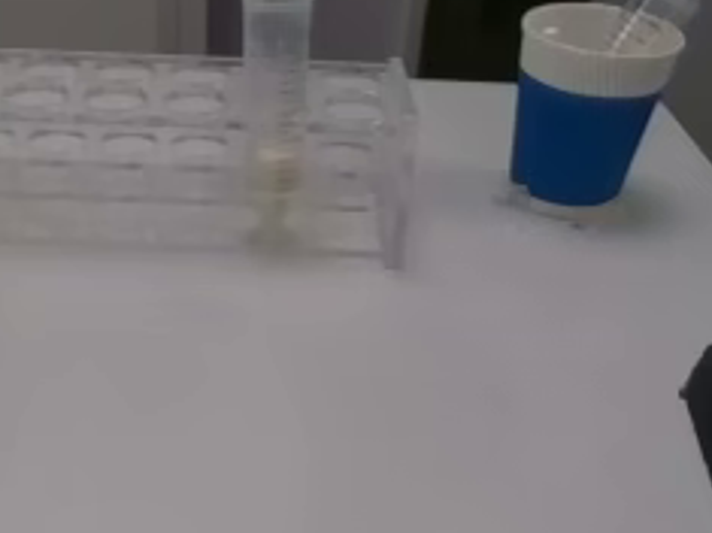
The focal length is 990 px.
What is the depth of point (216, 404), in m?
0.391
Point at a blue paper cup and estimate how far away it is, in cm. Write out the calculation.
Position in the image: (586, 92)
Endpoints: (589, 203), (605, 3)
Apparent size = sqrt((605 - 589)**2 + (203 - 3)**2) = 201 px
Physical size ~ 10.3 cm
Distance = focal length * physical size / apparent size = 990 * 10.3 / 201 = 50.7 cm
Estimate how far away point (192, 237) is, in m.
0.480
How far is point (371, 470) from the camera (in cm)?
36.3
